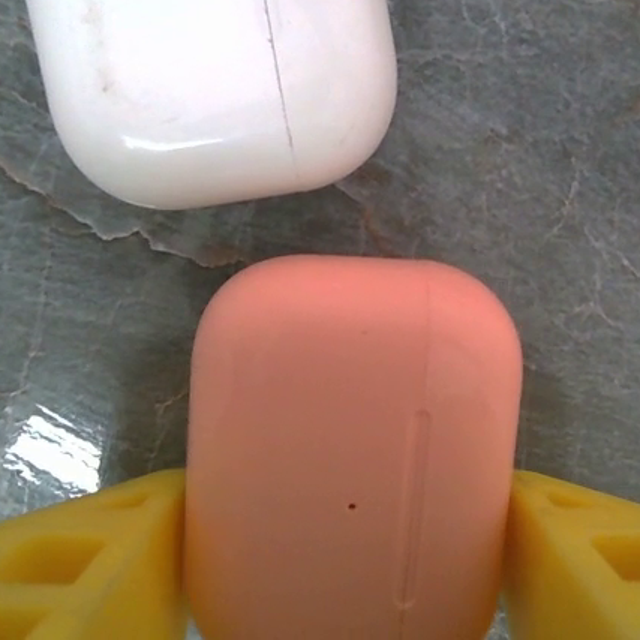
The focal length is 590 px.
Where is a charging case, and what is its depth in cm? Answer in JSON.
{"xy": [218, 62], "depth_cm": 6.8}
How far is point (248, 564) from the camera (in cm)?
7.5
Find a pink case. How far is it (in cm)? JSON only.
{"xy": [355, 381], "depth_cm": 7.3}
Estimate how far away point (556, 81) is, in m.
0.09
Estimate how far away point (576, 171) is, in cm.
9.0
